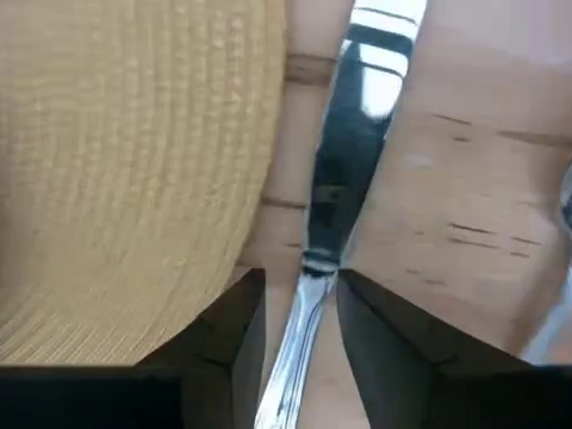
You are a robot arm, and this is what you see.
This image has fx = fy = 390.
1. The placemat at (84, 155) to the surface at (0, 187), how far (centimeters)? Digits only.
3.2
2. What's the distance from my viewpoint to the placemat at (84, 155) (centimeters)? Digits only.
12.0
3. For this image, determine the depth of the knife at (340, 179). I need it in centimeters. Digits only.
11.6
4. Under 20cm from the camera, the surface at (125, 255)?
Yes
